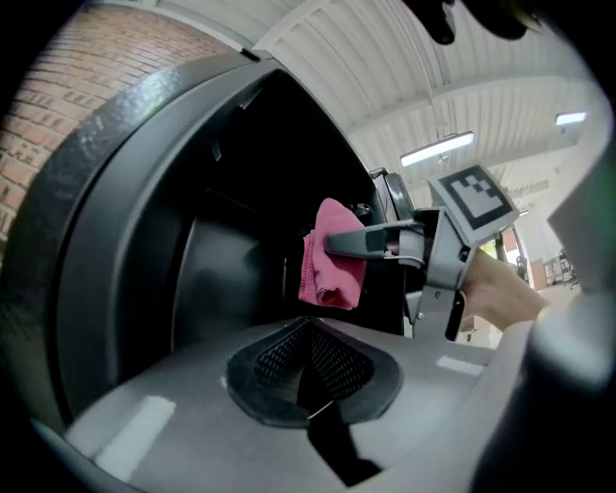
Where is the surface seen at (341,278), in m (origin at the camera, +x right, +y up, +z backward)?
(0.037, -0.036, -0.153)

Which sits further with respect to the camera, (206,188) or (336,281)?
(206,188)

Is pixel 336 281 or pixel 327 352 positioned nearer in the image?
pixel 327 352

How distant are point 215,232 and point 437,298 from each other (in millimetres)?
411

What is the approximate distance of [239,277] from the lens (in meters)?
0.34

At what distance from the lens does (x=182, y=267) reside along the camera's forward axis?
9.59 inches

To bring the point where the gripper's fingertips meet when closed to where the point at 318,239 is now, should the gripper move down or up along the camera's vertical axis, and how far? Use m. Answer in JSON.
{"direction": "up", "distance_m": 0.062}

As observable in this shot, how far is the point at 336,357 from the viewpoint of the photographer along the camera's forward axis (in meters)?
0.07

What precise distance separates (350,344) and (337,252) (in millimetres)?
101

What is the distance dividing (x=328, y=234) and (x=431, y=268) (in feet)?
0.38

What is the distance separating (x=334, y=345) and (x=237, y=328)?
1.059 feet

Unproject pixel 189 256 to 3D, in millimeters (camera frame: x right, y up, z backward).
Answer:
(-253, -23, -260)

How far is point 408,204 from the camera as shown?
0.29m

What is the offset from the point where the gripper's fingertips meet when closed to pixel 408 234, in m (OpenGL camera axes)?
(0.081, 0.063, -0.003)

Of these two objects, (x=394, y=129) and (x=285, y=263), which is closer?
(x=285, y=263)

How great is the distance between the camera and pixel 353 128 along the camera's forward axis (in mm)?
1657

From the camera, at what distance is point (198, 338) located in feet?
0.75

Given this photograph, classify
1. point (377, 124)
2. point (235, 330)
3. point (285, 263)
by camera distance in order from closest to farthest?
point (235, 330), point (285, 263), point (377, 124)

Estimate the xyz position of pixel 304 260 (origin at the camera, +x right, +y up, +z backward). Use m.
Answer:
(-0.003, -0.018, -0.182)

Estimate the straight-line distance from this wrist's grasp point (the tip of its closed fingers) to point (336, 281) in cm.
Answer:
4.9

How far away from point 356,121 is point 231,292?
2.35 metres

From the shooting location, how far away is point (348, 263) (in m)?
0.16

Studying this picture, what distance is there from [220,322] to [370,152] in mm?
2678

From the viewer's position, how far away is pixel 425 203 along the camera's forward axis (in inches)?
110.26

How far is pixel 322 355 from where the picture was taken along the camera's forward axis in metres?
0.09

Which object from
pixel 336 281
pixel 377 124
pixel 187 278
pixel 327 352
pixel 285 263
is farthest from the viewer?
pixel 377 124

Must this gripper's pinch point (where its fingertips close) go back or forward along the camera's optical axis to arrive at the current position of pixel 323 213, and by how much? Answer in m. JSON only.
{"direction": "forward", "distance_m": 0.085}
